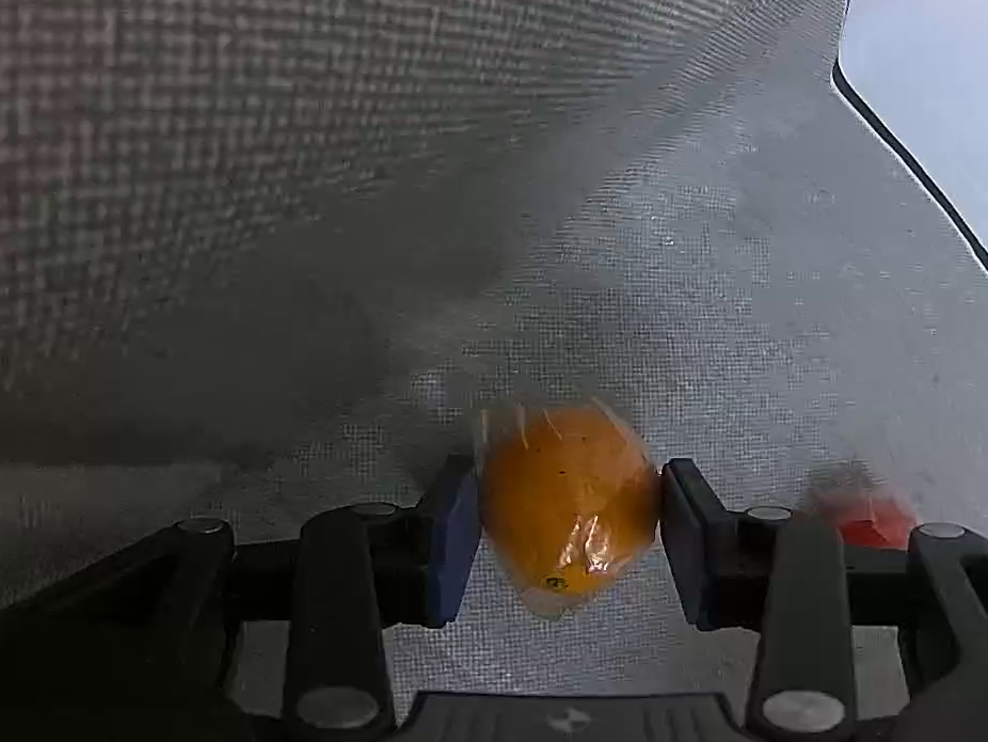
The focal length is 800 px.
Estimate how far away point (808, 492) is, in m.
0.207
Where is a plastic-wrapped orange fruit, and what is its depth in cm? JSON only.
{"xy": [570, 516], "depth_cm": 13.7}
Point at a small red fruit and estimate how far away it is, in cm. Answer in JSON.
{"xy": [861, 508], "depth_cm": 19.3}
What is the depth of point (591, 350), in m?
0.194
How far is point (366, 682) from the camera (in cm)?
6.3
